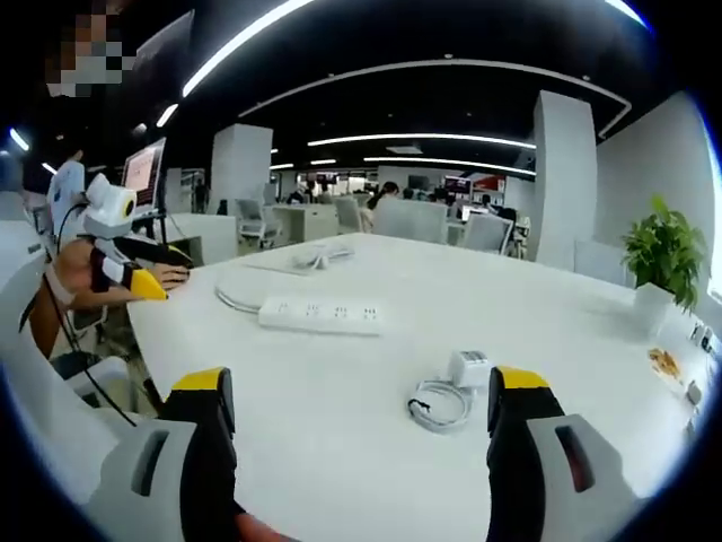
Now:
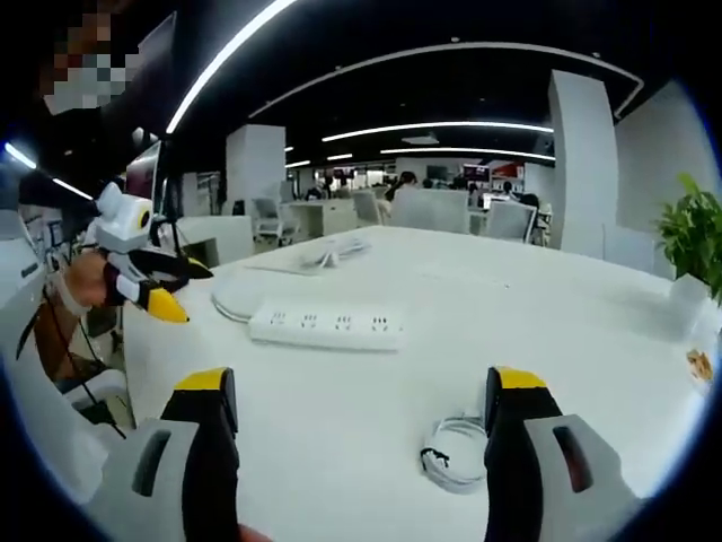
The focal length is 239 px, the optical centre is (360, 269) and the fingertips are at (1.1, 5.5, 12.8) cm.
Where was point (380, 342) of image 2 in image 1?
[369, 327]
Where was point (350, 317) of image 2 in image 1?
[346, 308]
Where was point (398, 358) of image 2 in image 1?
[383, 341]
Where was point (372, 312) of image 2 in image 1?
[364, 304]
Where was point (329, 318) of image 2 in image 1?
[329, 308]
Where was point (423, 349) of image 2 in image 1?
[405, 334]
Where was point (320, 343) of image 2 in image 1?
[321, 328]
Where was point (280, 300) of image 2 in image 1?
[284, 294]
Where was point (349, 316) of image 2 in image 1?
[345, 307]
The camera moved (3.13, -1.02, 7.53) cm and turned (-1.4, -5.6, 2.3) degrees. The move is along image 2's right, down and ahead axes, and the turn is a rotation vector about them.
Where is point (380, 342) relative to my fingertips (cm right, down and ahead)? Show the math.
Match in image 1: (369, 327)
Lens distortion: small
Corrected for the turn = (369, 327) rotated by (1.4, 5.6, -2.3) degrees = (395, 320)
Disparity in y = 320 − 342 = -22 px
Pixels from centre = 320 − 269 = 51 px
Depth = (focal length × move down − pixels from centre × move ahead) ÷ disparity = (239 × (-1.02) − 51 × 7.53) ÷ (-22) = (-243.78 − 384.03) ÷ (-22) = -627.81 ÷ (-22) = 28.5 cm
Right of the camera ≈ 2.4 cm
Down from the camera ≈ 9.0 cm
Offset = (right, down, depth) − fingertips = (2.4, 9.0, 28.5) − (1.1, 5.5, 12.8) = (1.3, 3.5, 15.7) cm
Would closing now pinch that exact spot? no
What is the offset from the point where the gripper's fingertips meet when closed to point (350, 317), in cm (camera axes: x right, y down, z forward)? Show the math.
Match in image 1: (346, 308)
Lens distortion: small
Corrected for the turn = (346, 308) rotated by (1.4, 5.6, -2.3) degrees = (371, 302)
Disparity in x = 371 − 350 = 21 px
Pixels from centre = 371 − 360 = 11 px
Depth = (focal length × move right − pixels from centre × move ahead) ÷ disparity = (239 × 3.13 − 11 × 7.53) ÷ 21 = (748.07 − 82.83) ÷ 21 = 665.24 ÷ 21 = 31.7 cm
Right of the camera ≈ -1.4 cm
Down from the camera ≈ 6.5 cm
Offset = (right, down, depth) − fingertips = (-1.4, 6.5, 31.7) − (1.1, 5.5, 12.8) = (-2.5, 1.0, 18.9) cm
Would closing now pinch that exact spot? no
